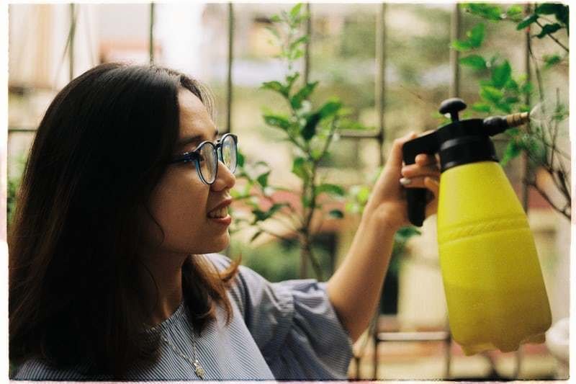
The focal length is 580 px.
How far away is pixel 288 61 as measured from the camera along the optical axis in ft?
3.91

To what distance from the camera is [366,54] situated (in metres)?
5.71

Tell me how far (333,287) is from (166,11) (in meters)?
0.70

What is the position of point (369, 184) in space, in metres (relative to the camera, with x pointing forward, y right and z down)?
(1.31, 0.18, -0.02)

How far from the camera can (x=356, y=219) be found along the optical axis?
1453 mm

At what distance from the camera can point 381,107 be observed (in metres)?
1.36

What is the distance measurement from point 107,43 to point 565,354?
247 centimetres

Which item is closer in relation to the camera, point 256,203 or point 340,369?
point 340,369

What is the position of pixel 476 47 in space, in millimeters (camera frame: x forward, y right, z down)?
(1024, 333, -255)

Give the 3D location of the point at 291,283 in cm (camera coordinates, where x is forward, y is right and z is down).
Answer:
(106, 1, 17)

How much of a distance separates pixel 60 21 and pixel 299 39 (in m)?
0.74

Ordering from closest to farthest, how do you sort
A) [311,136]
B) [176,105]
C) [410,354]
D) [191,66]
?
[176,105] < [191,66] < [311,136] < [410,354]

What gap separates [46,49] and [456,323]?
1596 millimetres

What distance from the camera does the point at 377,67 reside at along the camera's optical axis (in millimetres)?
1352

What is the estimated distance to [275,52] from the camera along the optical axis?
1245mm

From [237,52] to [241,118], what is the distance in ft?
2.66

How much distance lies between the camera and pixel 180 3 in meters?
1.21

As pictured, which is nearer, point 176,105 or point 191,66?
point 176,105

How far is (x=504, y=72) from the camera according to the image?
98 cm

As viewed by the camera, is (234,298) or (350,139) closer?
(234,298)

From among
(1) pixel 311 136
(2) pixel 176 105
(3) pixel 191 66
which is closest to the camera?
(2) pixel 176 105

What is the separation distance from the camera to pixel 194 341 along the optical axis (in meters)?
0.88

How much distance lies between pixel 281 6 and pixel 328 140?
289 millimetres
